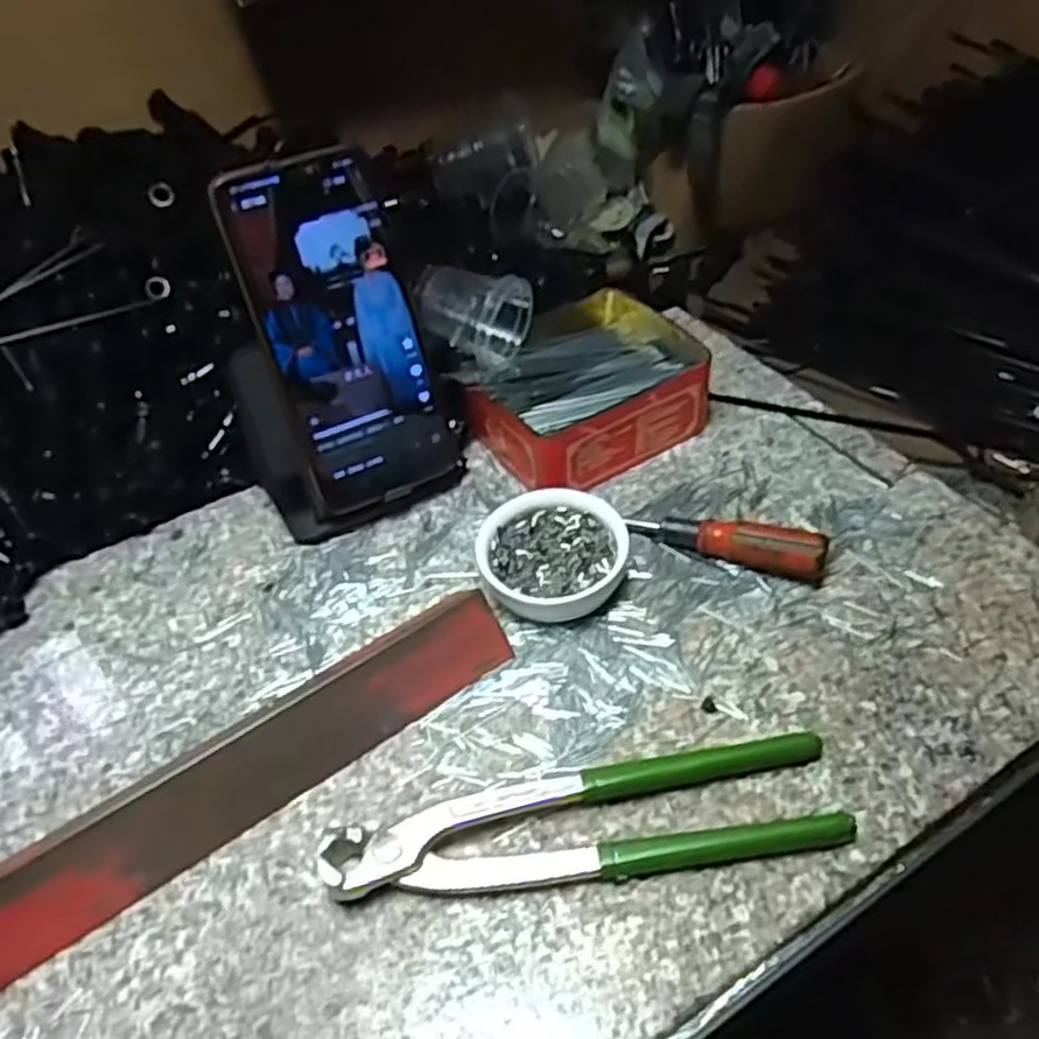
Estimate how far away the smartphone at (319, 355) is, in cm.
42.7
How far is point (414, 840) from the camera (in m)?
0.327
